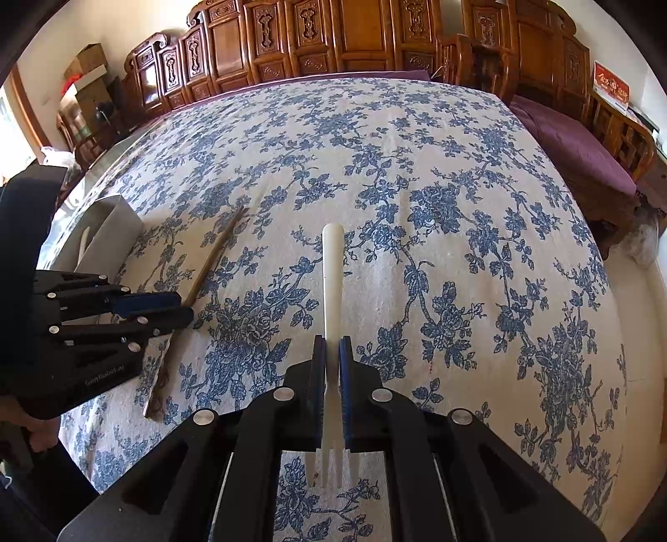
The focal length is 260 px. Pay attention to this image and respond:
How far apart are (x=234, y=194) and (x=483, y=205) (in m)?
0.254

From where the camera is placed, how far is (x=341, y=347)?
0.115 metres

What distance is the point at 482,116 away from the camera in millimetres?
313

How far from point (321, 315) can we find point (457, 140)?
28.4cm

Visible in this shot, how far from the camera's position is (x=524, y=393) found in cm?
11.8

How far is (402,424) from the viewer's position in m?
0.066

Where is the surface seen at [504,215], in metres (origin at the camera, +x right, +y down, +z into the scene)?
(0.159, -0.061, 0.193)

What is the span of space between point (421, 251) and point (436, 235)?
22 millimetres

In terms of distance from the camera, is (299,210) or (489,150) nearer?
(299,210)

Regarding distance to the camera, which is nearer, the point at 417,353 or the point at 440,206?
the point at 417,353

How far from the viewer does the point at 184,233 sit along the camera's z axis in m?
0.237

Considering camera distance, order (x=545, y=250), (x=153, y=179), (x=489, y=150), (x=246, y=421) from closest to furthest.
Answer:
(x=246, y=421) → (x=545, y=250) → (x=489, y=150) → (x=153, y=179)

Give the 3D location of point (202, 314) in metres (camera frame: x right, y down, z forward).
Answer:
(-0.101, 0.025, 0.181)

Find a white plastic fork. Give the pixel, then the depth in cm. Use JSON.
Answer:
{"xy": [332, 274], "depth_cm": 15.0}

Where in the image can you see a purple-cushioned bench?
[584, 154]

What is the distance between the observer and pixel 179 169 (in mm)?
325

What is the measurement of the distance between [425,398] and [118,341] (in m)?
0.175

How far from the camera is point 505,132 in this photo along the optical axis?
28.1cm

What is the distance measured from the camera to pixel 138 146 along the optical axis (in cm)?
49.4
